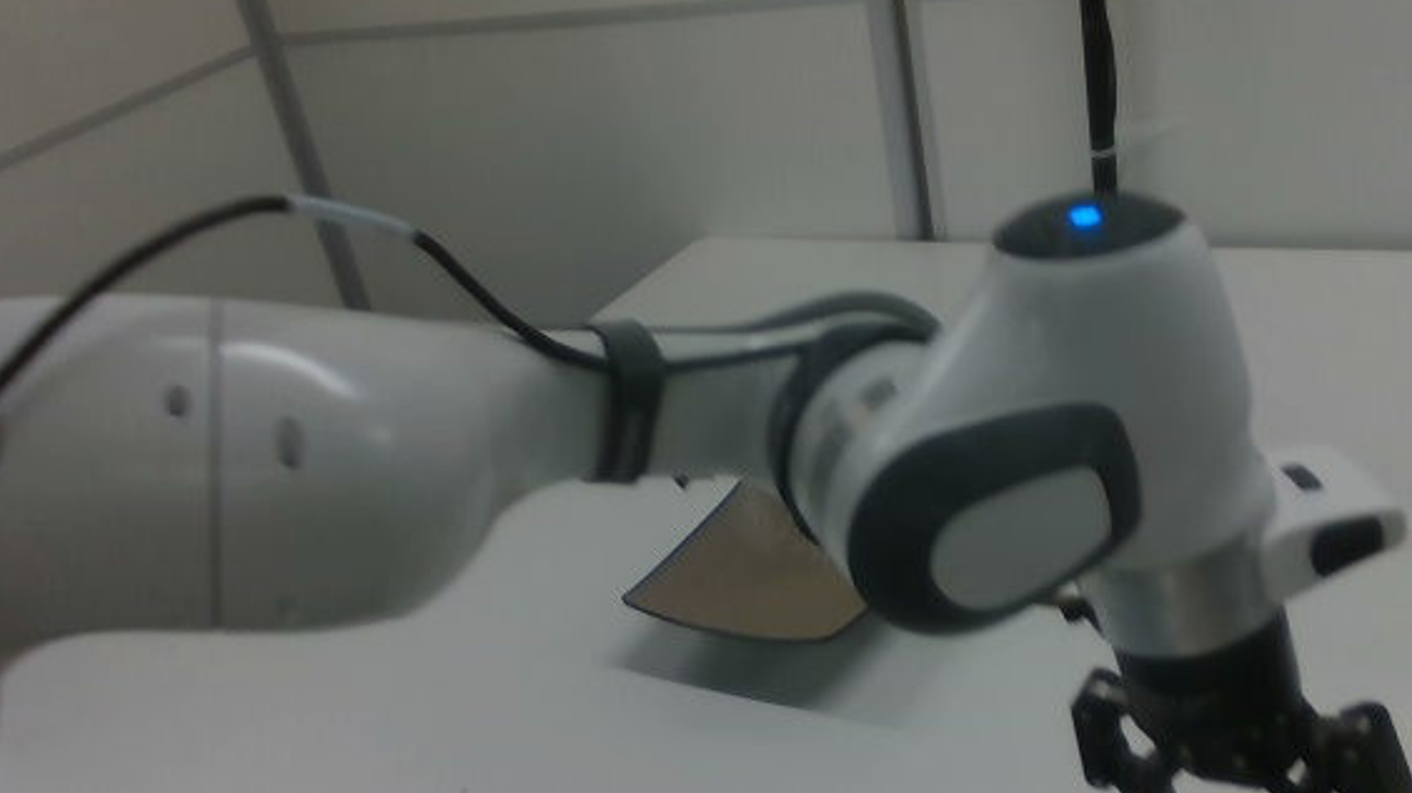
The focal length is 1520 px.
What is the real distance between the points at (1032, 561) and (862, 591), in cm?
6.3
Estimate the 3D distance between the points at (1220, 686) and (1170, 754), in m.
0.073
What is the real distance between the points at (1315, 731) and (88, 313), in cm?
50.2
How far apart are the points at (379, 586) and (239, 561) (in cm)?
4.4
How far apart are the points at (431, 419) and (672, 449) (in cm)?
15.6
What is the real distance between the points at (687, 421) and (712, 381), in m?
0.019
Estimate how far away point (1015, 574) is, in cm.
55.1
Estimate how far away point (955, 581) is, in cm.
54.7
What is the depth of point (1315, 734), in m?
0.656
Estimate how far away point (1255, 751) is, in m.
0.670
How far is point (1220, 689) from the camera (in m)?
0.631
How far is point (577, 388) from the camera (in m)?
0.592
